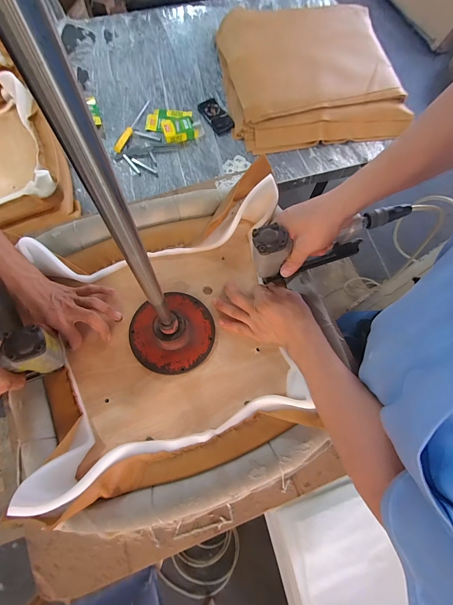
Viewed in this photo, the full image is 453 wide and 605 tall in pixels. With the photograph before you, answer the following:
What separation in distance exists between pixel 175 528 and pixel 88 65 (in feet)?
5.189

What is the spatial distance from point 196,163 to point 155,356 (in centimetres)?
83.9

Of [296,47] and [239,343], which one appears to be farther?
[296,47]

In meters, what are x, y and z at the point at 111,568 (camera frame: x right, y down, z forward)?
(-0.179, 0.413, 0.400)

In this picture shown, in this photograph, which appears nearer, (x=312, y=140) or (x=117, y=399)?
(x=117, y=399)

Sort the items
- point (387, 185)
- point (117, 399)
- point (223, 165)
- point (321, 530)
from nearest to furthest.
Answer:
1. point (387, 185)
2. point (117, 399)
3. point (321, 530)
4. point (223, 165)

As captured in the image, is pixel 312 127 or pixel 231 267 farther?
pixel 312 127

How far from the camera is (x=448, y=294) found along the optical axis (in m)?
0.249

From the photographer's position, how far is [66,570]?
0.387 metres

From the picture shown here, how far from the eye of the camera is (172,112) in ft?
3.687

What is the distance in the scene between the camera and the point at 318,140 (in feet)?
3.671

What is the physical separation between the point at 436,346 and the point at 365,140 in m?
1.170

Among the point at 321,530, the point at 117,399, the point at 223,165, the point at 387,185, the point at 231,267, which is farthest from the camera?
the point at 223,165

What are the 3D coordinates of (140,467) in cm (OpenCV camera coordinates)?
(-13.2, 25.3, 40.8)

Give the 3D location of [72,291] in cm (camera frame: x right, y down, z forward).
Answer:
(-26.6, -1.5, 47.7)

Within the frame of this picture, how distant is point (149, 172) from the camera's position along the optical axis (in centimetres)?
103.3

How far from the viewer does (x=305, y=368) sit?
0.422 m

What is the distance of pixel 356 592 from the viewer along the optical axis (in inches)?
30.57

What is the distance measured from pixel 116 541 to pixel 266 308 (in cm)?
44.1

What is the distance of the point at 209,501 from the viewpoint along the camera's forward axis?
1.273 ft

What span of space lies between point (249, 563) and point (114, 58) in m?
2.440

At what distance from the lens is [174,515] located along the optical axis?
37.5 centimetres

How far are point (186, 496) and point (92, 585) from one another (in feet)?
0.674
